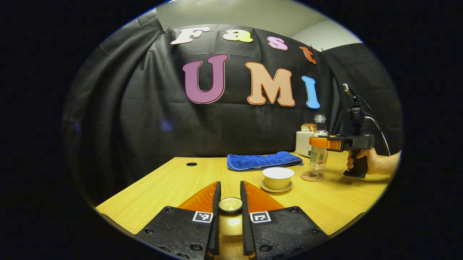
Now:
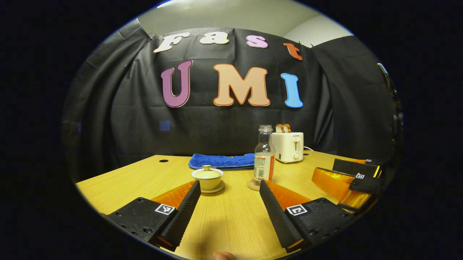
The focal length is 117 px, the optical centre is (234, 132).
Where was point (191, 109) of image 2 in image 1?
[220, 106]
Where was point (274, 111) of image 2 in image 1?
[297, 111]
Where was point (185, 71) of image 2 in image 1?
[219, 65]
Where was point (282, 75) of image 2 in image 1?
[302, 77]
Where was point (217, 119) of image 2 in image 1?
[249, 118]
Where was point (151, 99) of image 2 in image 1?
[170, 94]
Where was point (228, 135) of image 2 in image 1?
[258, 134]
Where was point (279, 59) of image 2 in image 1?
[299, 62]
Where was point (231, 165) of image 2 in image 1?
[276, 164]
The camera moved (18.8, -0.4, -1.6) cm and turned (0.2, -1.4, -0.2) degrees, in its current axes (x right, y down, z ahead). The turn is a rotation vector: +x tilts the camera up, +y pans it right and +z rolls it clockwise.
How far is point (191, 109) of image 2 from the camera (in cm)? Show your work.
In image 1: (220, 106)
Lens distortion: too large to triangulate
Depth by eye ~ 61.6 cm
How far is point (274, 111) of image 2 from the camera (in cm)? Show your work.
In image 1: (297, 111)
Lens distortion: too large to triangulate
Depth by eye ~ 67.3 cm
